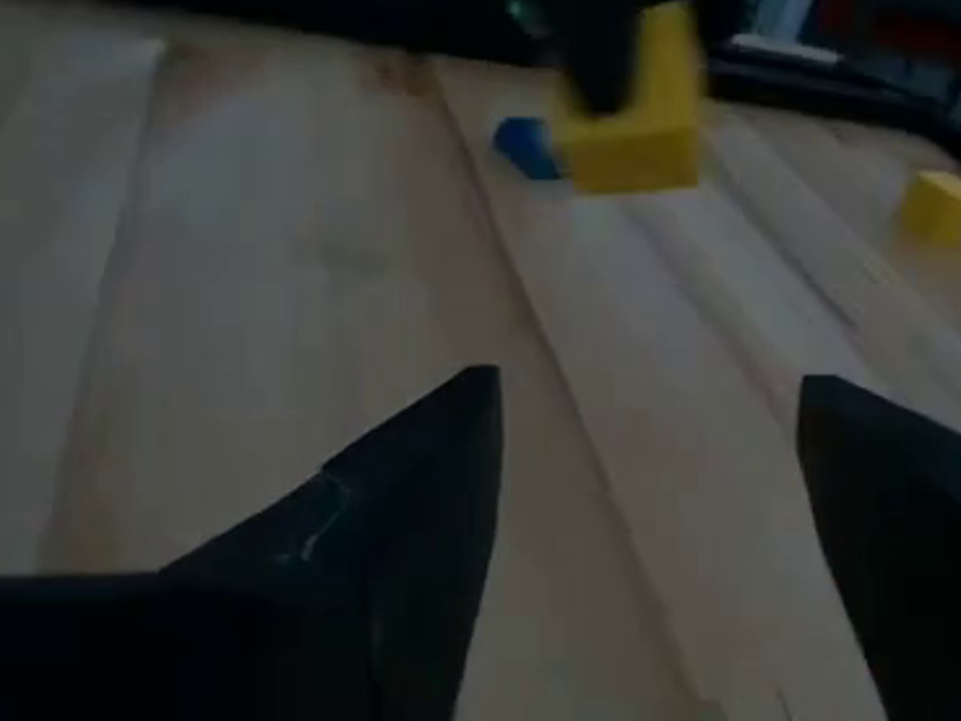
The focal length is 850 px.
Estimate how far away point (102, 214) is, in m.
0.289
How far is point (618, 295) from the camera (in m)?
0.336
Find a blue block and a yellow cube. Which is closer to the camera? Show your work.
Blue block: at (516, 139), depth ~ 40.9 cm
Yellow cube: at (941, 212), depth ~ 46.6 cm
Comparison: 40.9 < 46.6
Closer to the camera: blue block
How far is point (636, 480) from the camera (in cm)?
25.0
